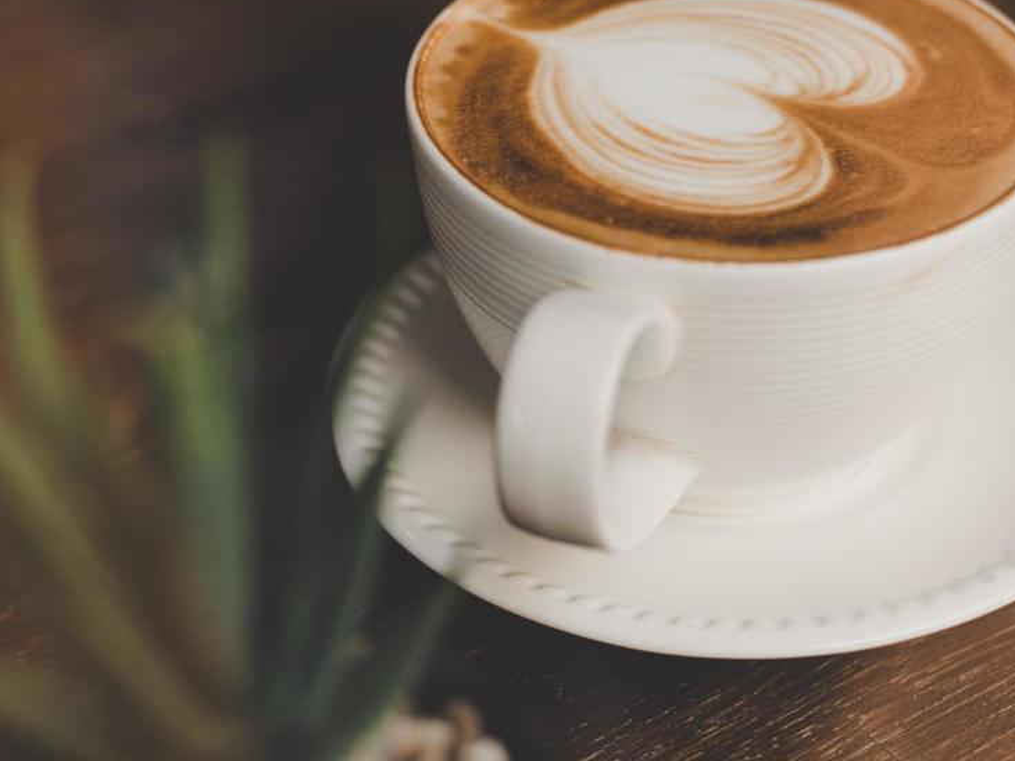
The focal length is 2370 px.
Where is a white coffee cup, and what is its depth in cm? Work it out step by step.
Position in the image: (710, 349)
Edge pixels: (501, 379), (1004, 300)
Span in pixels = sqrt((1004 - 501)^2 + (379 - 300)^2) = 509 px
Real span: about 8.5 cm
Distance from the camera = focal length * real span / span in pixels = 2370 * 8.5 / 509 = 39.6 cm
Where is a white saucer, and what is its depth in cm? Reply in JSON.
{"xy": [800, 571], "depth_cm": 41.6}
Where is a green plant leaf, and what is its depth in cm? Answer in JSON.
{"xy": [43, 510], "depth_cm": 34.7}
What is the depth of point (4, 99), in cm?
58.5
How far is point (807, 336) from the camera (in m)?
0.390
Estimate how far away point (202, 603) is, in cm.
35.4
